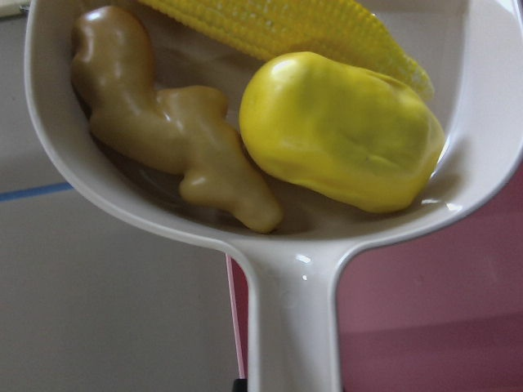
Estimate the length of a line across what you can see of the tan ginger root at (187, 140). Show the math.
Physical span: about 12.4 cm
Edge pixels: (73, 40), (280, 221)
Span in pixels = sqrt((280 - 73)^2 + (221 - 40)^2) = 275 px
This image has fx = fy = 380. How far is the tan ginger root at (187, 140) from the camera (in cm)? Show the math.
Distance from the camera = focal length * physical span / span in pixels = 380 * 12.4 / 275 = 17.1 cm
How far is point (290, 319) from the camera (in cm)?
12.4
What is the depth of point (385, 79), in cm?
16.0
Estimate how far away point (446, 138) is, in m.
0.199
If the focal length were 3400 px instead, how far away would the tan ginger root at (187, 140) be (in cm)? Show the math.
Distance from the camera = focal length * physical span / span in pixels = 3400 * 12.4 / 275 = 153.3 cm
